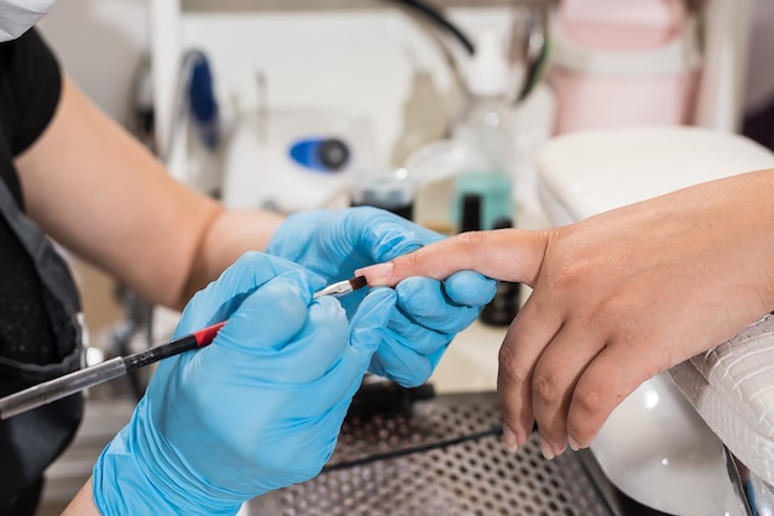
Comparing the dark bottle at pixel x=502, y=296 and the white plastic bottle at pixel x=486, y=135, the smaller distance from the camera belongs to the dark bottle.
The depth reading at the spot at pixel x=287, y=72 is 1.232 m.
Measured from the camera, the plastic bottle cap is 1.116 m away.
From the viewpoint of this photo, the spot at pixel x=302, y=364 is 0.685 m away.
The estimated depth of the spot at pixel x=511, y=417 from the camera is 0.754 m.
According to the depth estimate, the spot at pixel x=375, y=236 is 0.783 m from the camera.
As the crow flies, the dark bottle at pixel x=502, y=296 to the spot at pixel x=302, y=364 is 0.320 m.
